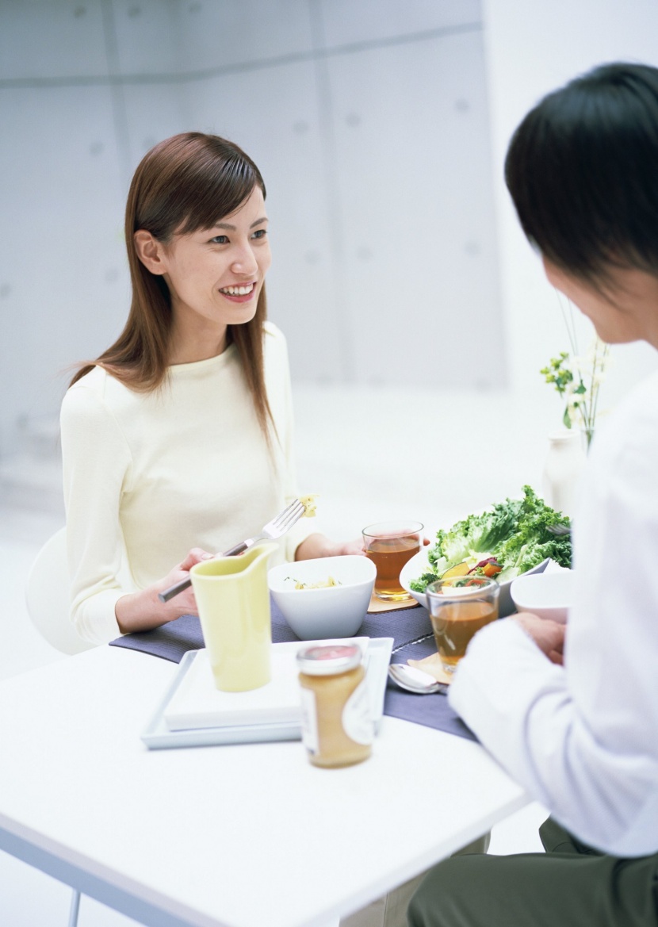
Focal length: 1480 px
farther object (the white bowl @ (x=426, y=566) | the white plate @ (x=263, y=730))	the white bowl
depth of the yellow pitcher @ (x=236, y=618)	1.70 m
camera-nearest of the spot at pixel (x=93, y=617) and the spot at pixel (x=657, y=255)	the spot at pixel (x=657, y=255)
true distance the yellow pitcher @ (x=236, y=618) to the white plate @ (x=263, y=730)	0.13 m
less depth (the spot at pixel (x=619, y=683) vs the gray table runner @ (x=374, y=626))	the spot at pixel (x=619, y=683)
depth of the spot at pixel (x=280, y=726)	1.66 m
